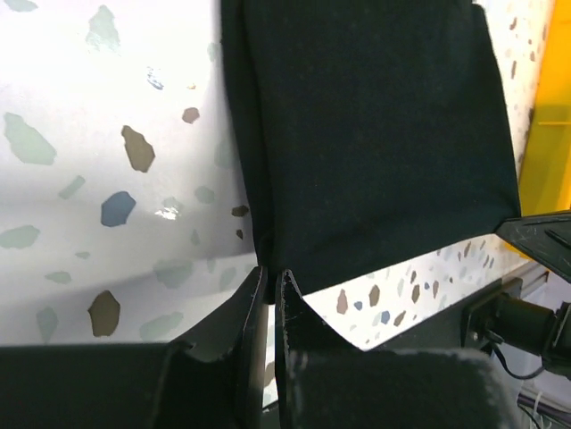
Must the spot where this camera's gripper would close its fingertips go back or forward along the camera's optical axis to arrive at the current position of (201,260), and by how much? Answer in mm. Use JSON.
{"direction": "forward", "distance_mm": 24}

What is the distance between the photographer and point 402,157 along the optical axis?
24.0 cm

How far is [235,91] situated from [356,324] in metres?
0.197

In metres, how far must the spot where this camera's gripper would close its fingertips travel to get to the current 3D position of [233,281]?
0.046

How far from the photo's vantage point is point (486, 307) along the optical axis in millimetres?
445

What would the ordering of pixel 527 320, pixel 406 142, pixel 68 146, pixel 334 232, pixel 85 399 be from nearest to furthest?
pixel 85 399, pixel 68 146, pixel 334 232, pixel 406 142, pixel 527 320

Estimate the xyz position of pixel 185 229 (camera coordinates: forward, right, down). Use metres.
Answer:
(0.164, -0.050, 0.006)

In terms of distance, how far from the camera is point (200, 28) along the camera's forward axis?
5.92 inches

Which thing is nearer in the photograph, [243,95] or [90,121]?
[90,121]

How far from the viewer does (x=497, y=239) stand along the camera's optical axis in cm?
45.7

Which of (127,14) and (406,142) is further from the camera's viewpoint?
(406,142)

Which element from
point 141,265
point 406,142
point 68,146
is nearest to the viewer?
point 68,146

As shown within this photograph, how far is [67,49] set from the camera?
0.121 metres

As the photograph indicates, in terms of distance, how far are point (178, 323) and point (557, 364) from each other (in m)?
0.438

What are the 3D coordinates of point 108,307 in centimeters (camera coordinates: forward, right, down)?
(14.7, -7.8, 3.8)

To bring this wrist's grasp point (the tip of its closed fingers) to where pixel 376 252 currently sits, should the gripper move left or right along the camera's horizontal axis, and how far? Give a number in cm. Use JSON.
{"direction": "right", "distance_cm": 6.3}

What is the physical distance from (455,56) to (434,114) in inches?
2.29

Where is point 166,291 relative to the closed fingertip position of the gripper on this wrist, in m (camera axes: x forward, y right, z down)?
(0.015, -0.050, 0.010)

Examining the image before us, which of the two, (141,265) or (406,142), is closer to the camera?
(141,265)

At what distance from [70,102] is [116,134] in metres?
0.018

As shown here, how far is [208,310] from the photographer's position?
18.0cm

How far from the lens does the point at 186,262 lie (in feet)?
0.548

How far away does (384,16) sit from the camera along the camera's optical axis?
220 mm

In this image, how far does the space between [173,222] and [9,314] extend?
0.067m

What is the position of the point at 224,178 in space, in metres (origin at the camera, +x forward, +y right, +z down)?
(0.172, -0.033, -0.019)

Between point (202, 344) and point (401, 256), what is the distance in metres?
0.195

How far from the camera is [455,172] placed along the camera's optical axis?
27.0 centimetres
